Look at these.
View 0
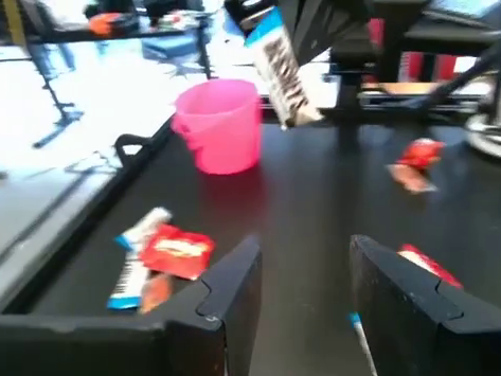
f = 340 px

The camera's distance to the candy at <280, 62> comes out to 24.2 centimeters.
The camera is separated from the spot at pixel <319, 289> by 37.5 centimeters.
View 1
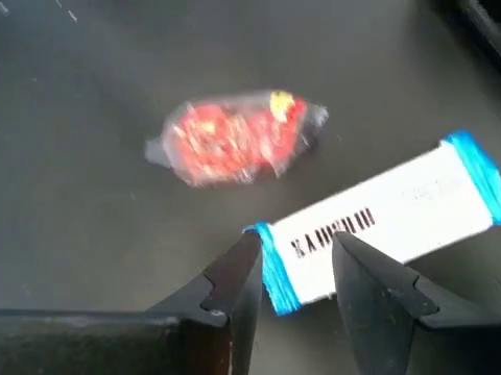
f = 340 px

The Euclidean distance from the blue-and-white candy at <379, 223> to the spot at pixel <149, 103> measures 10.7 centimeters.
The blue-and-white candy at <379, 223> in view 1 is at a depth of 11.7 centimeters.
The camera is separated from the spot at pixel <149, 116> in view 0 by 284.5 centimeters.
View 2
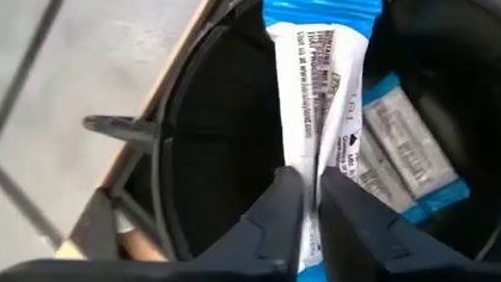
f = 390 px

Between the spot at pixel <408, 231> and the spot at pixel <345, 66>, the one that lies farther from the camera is the spot at pixel <345, 66>.
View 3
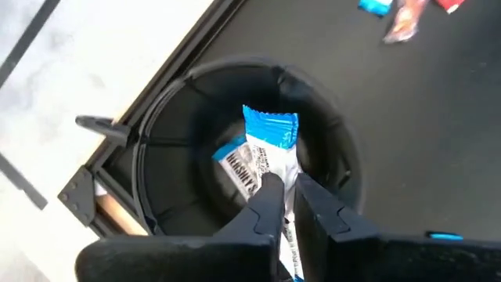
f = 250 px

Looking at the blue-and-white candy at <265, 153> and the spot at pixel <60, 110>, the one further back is the spot at pixel <60, 110>.
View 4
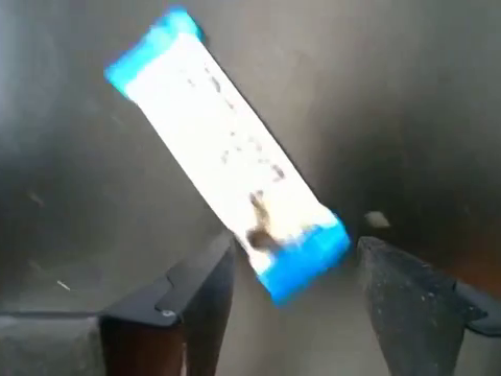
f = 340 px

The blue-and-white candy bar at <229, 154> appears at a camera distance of 10.6 centimeters.
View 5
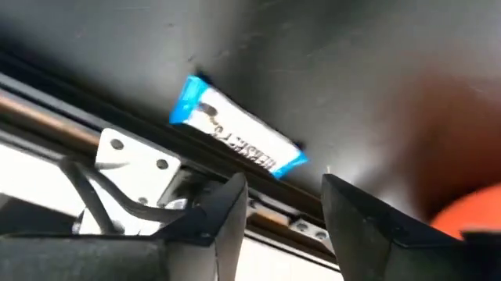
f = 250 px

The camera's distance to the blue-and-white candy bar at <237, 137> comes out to 15.8 centimeters.
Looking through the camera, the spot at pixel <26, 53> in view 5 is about 13.8 centimeters away.
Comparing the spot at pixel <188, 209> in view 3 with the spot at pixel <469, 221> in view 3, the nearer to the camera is the spot at pixel <188, 209> in view 3.
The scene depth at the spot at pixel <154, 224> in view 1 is 14.2 centimeters.
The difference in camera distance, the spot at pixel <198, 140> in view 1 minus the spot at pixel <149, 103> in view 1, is -2.0 centimeters.
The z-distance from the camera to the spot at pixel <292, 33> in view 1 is 14.0 centimeters.
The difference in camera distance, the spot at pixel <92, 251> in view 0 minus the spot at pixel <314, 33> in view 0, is 22.6 centimeters.
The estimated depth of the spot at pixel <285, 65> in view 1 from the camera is 13.9 centimeters.
